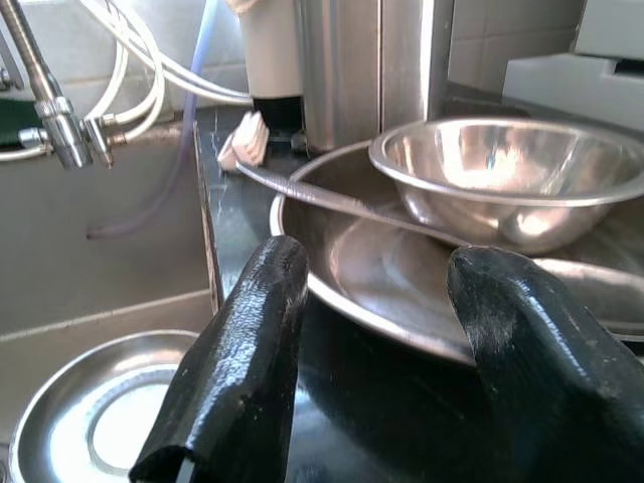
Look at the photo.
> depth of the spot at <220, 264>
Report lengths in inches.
7.9 inches
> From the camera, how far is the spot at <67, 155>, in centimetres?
31.5 centimetres
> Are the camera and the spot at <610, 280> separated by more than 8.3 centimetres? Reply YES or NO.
YES
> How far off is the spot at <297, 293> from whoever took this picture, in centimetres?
7.8 centimetres
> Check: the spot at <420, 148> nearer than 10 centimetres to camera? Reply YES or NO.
NO
